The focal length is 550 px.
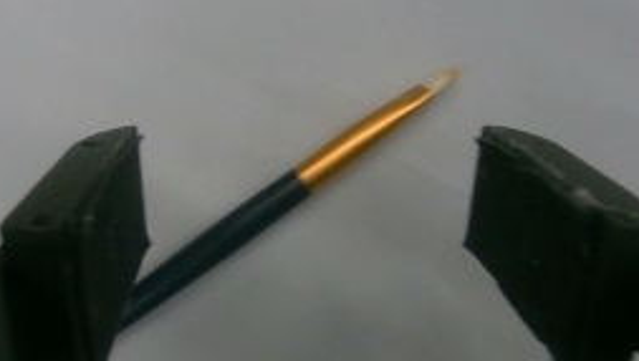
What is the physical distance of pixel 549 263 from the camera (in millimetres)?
83

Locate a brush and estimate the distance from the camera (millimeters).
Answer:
(291,190), 129 millimeters

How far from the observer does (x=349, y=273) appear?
13.2cm

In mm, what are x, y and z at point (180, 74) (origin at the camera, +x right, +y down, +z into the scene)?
(-34, -26, 133)

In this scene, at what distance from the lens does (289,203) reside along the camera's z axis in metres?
0.130

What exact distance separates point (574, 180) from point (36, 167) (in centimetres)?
11.6

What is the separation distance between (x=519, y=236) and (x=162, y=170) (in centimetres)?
8.1

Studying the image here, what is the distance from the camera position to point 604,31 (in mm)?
139

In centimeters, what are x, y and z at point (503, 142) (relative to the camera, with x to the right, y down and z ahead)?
(3.0, -0.6, 9.4)

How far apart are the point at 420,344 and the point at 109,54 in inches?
4.06

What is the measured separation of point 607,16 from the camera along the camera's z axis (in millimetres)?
139

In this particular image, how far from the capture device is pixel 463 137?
0.444 ft

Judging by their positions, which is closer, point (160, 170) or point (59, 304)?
point (59, 304)

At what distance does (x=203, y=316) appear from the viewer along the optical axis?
0.130 metres

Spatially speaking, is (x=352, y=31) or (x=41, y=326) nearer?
(x=41, y=326)

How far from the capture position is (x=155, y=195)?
5.14 inches
